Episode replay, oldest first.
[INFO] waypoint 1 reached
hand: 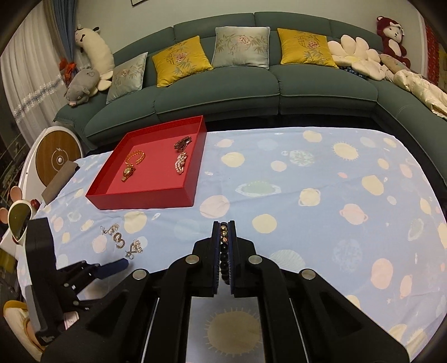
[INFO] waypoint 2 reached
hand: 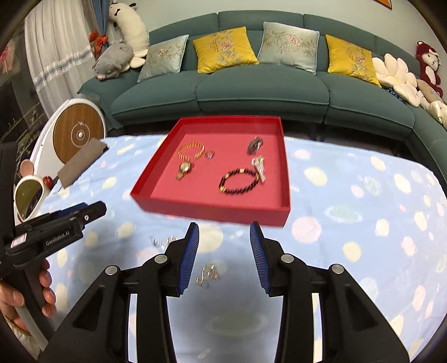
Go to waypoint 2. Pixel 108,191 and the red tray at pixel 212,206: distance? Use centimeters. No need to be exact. 28 cm
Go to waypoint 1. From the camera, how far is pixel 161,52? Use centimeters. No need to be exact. 105 cm
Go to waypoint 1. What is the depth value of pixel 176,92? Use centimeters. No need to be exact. 88 cm
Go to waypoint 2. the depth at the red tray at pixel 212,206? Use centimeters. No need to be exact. 22 cm
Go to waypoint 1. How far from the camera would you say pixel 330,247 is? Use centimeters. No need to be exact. 19 cm
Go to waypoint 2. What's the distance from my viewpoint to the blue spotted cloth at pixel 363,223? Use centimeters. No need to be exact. 21 cm
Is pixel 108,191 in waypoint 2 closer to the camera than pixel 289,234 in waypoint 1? No
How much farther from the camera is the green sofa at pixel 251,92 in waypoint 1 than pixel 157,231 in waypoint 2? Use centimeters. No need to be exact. 54 cm
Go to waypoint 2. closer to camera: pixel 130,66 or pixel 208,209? Pixel 208,209
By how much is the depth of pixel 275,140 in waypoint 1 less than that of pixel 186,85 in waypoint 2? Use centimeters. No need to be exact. 50 cm
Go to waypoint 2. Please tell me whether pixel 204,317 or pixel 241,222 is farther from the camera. Pixel 241,222
